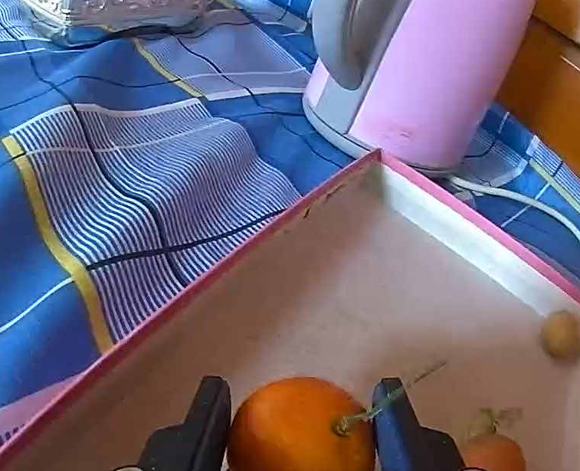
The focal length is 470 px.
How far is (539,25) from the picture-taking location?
0.42 m

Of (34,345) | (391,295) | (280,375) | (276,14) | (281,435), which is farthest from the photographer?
(276,14)

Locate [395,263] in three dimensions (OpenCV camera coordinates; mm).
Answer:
(59, 16, 259)

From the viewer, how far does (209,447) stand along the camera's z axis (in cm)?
8.9

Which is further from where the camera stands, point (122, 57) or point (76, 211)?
point (122, 57)

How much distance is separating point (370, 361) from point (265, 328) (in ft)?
0.16

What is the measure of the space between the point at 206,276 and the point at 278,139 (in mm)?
185

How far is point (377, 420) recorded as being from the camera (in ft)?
0.34

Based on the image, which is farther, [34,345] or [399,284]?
[399,284]

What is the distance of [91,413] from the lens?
0.13 meters

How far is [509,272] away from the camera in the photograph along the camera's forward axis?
0.28 meters

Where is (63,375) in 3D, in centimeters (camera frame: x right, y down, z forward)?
(-7.8, 4.7, 14.2)

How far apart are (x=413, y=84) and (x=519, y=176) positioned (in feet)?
0.71

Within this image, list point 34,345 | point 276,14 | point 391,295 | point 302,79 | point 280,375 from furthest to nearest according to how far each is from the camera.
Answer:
point 276,14 > point 302,79 > point 391,295 > point 280,375 > point 34,345

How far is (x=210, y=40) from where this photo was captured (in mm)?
437

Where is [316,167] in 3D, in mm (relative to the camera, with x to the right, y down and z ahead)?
(18, -46, 319)

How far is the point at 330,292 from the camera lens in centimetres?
22.3

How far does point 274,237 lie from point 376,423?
0.12m

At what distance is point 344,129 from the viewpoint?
1.100ft

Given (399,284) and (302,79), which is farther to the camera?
(302,79)

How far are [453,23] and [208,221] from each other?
206mm

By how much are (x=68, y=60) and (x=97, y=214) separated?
195mm

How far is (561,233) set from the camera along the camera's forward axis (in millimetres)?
392
